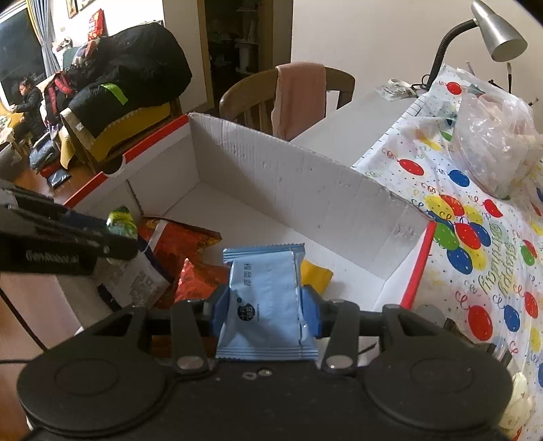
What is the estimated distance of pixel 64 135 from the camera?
113.6 centimetres

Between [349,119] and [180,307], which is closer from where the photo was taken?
[180,307]

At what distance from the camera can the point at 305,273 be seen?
0.755 feet

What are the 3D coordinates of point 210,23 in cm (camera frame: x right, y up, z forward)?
(-63.8, 233.5, 208.0)

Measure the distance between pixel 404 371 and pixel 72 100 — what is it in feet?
5.557

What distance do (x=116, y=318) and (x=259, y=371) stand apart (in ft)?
0.181

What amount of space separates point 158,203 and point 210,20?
2.970 meters

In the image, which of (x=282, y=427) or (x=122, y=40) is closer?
(x=282, y=427)

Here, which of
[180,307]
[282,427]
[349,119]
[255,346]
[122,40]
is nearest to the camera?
[282,427]

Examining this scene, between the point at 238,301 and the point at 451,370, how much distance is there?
0.108 meters

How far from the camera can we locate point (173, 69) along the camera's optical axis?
1.317 meters

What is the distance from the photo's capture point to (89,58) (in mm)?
1007

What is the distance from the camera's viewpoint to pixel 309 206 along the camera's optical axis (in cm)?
24.8

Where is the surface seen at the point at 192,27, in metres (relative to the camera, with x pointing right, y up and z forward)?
(-0.541, 1.483, 1.336)

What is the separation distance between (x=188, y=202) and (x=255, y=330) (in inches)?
9.24

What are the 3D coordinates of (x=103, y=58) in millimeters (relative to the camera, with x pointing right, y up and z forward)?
(-1030, 1087, 1059)

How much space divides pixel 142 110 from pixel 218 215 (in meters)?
1.474

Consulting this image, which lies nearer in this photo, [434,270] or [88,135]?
[434,270]

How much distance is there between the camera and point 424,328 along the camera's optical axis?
2.71 inches

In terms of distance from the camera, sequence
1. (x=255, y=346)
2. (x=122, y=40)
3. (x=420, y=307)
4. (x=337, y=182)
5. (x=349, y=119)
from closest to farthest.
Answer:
(x=255, y=346) < (x=337, y=182) < (x=420, y=307) < (x=349, y=119) < (x=122, y=40)

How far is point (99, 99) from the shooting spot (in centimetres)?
103.1

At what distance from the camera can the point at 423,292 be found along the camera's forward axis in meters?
0.239

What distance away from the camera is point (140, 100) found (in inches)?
49.47
